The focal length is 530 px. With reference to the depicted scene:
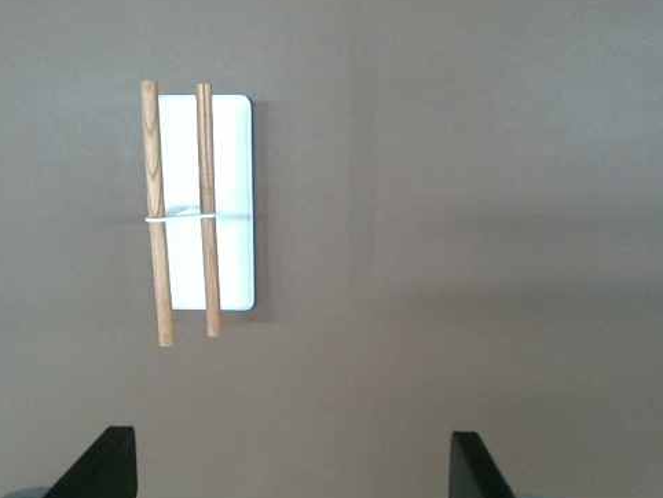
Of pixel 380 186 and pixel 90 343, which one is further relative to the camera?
pixel 90 343

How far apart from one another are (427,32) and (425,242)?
225 mm

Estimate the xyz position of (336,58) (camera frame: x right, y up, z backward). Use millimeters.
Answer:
(5, 203, -572)

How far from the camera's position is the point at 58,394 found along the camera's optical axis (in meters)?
0.647

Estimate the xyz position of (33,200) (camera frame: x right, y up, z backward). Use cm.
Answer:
(-34.2, 5.6, -60.7)

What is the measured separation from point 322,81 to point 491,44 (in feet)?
0.599

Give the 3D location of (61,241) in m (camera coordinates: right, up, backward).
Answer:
(-0.314, 0.009, -0.614)

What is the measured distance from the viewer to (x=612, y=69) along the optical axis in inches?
22.31

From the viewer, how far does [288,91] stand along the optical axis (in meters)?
0.579

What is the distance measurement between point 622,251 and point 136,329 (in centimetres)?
56.8

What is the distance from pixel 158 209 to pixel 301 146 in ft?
0.603

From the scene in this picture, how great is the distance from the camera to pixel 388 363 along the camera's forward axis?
2.064ft

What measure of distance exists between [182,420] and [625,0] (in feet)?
2.239

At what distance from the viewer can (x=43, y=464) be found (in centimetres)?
66.3

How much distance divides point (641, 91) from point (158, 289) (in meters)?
0.537

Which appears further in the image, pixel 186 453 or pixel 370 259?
pixel 186 453

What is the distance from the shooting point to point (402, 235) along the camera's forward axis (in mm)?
603

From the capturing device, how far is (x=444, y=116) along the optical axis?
579 millimetres

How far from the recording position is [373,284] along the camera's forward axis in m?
0.613

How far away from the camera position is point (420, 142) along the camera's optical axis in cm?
58.5

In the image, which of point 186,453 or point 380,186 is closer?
point 380,186
